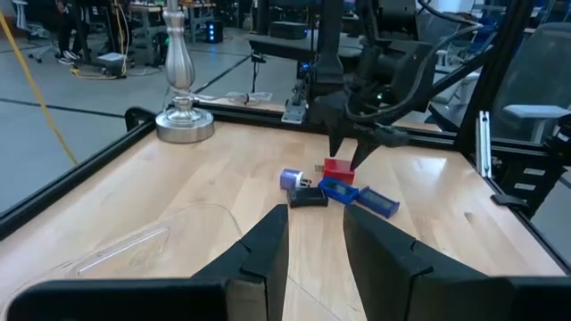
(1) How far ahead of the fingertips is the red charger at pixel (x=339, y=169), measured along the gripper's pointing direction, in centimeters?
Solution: The red charger at pixel (x=339, y=169): 38.8 cm.
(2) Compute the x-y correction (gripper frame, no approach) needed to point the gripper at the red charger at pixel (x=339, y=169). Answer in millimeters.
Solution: The gripper should go 81 mm to the right and 132 mm down.
